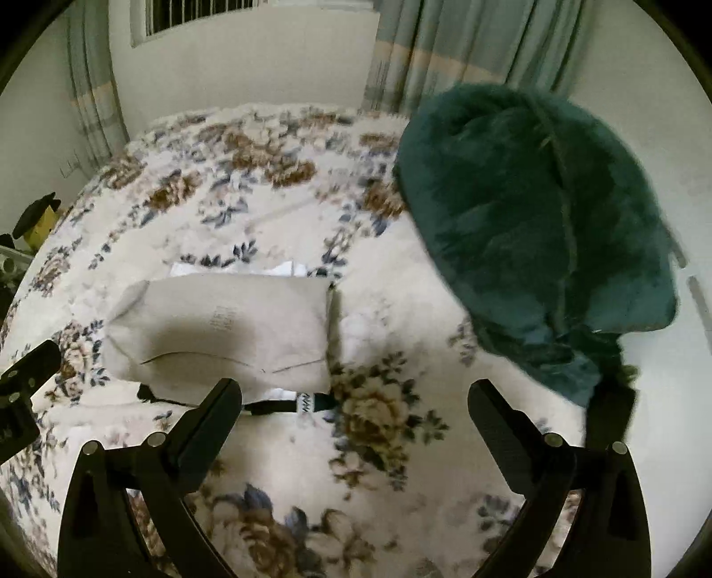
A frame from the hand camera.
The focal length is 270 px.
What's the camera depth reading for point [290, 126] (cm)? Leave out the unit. 67.9
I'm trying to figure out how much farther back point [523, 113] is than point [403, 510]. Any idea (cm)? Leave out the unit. 11.1
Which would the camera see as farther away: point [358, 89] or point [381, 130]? point [358, 89]
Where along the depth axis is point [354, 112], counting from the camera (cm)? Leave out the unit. 79.5
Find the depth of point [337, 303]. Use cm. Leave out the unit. 39.9
